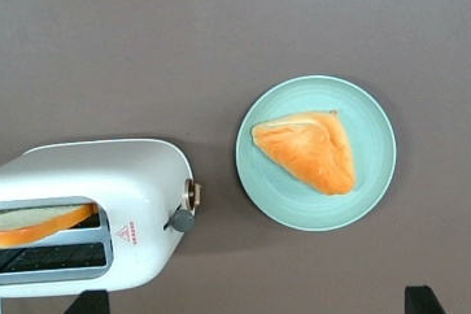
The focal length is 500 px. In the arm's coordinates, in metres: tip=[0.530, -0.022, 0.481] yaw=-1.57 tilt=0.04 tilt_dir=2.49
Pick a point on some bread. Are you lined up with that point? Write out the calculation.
Bread: pixel (309, 143)
Where the gripper would land: (296, 94)
Gap right in the picture ≈ 0.016 m
Gap up in the picture ≈ -0.054 m
Picture right, in the arm's axes = (cos(yaw), sin(yaw)) = (cos(-1.57), sin(-1.57)) = (0.001, -1.000)
Picture up, in the arm's axes = (-sin(yaw), cos(yaw)) = (1.000, 0.001)
Move = gap right × picture right + gap up × picture up = 0.016 × (0.001, -1.000) + (-0.054) × (1.000, 0.001) = (-0.054, -0.016) m
New position = tip + move = (0.530, -0.022) + (-0.054, -0.016) = (0.476, -0.038) m
Distance to move = √((-0.054)² + (-0.016)²) = 0.056 m
Lined up (within 0.02 m)? 0.056 ≥ 0.02, so no
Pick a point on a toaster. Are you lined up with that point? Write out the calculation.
Toaster: pixel (139, 188)
Where the gripper would land: (296, 94)
Gap right in the picture ≈ -0.155 m
Gap up in the picture ≈ -0.073 m
Picture right, in the arm's axes = (cos(yaw), sin(yaw)) = (cos(-1.57), sin(-1.57)) = (0.001, -1.000)
Picture up, in the arm's axes = (-sin(yaw), cos(yaw)) = (1.000, 0.001)
Move = gap right × picture right + gap up × picture up = -0.155 × (0.001, -1.000) + (-0.073) × (1.000, 0.001) = (-0.073, 0.155) m
New position = tip + move = (0.530, -0.022) + (-0.073, 0.155) = (0.457, 0.133) m
Distance to move = √((-0.073)² + 0.155²) = 0.171 m
Lined up (within 0.02 m)? 0.171 ≥ 0.02, so no
